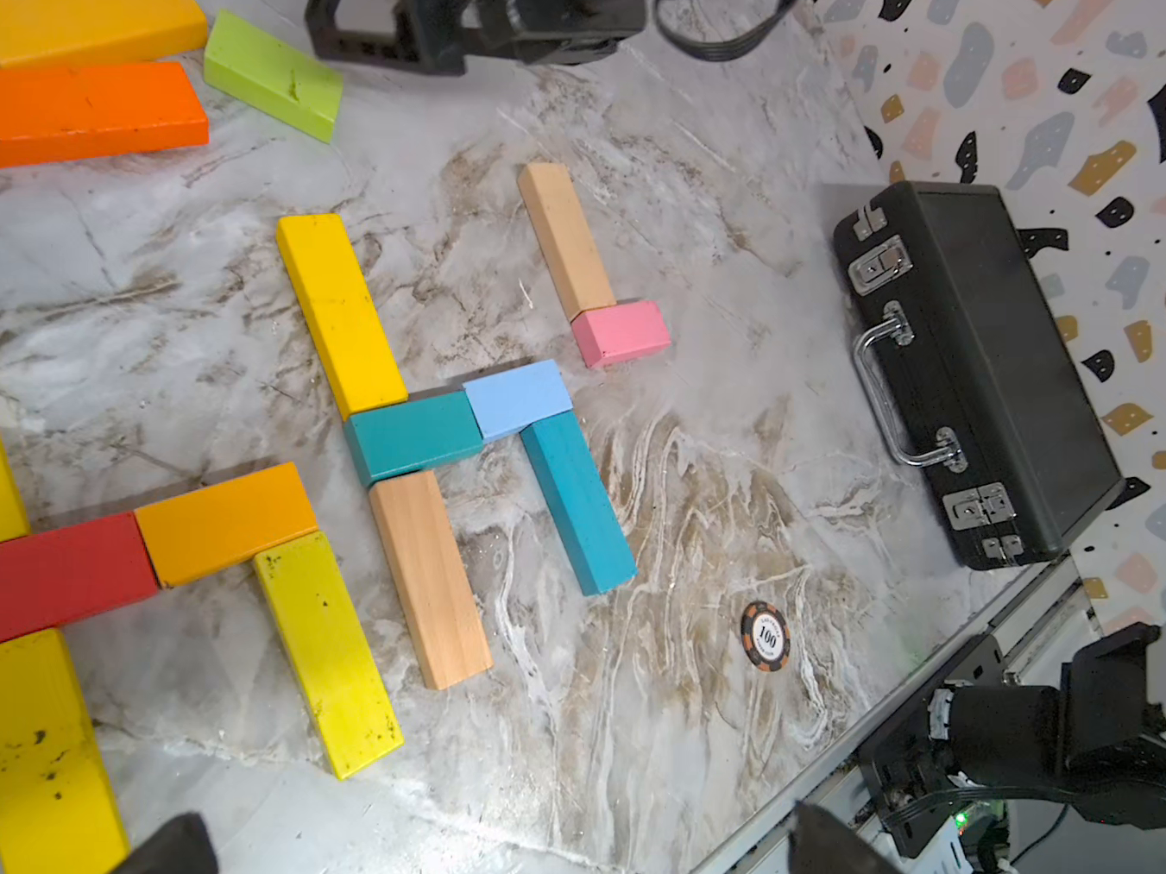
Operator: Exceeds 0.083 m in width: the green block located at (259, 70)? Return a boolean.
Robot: False
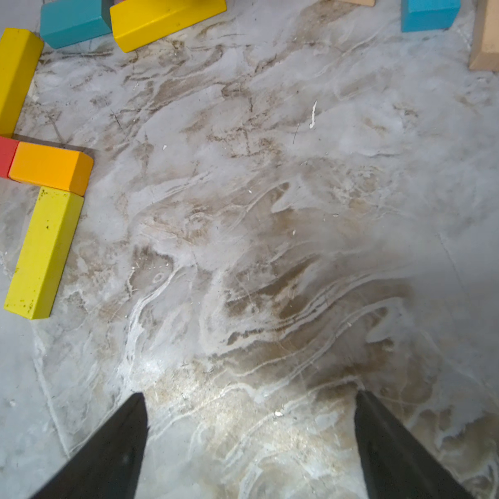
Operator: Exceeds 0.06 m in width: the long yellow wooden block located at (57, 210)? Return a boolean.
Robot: False
